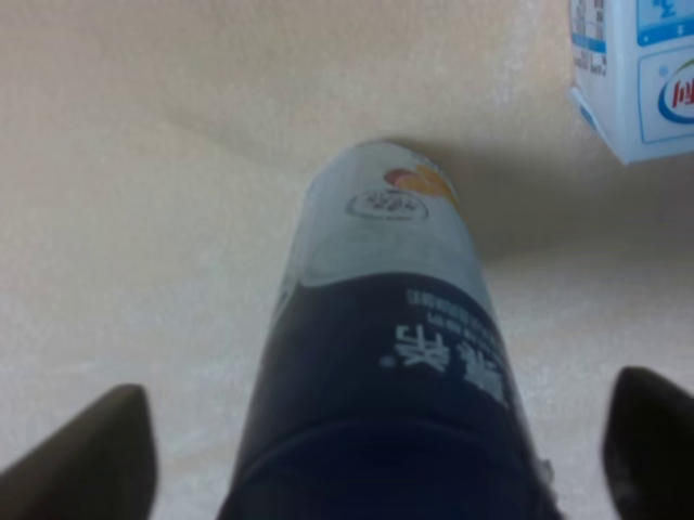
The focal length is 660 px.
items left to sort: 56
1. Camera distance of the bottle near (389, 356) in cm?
Around 9.6 cm
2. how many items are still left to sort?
there are 56 items left to sort.
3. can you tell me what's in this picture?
a bottle with a dark blue lower part and a pale upper part lies between two dark, blurry gripper fingers on a beige surface, with part of a carton nearby.
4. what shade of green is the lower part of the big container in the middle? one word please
blue
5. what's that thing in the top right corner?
it's part of a white and blue carton.
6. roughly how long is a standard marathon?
about 42 kilometres
